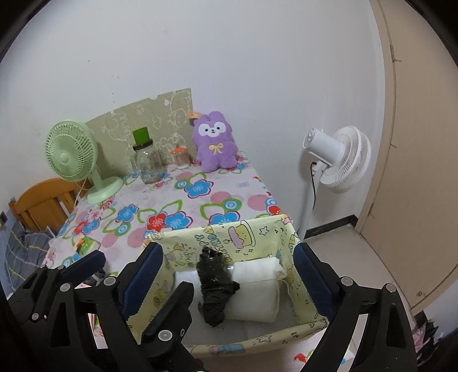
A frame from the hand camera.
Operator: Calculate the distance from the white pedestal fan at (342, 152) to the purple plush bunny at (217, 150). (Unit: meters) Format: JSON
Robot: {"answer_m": 0.469}
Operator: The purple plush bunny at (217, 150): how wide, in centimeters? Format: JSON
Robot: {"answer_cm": 12.0}
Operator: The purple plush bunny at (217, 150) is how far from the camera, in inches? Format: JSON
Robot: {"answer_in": 21.5}
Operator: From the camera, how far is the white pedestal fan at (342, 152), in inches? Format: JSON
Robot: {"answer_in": 21.6}
